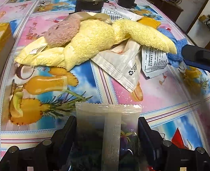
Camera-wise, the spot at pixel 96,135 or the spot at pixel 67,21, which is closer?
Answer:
the spot at pixel 96,135
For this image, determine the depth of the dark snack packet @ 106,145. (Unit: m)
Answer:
0.084 m
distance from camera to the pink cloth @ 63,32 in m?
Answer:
0.143 m
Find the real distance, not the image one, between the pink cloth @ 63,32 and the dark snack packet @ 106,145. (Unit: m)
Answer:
0.139 m
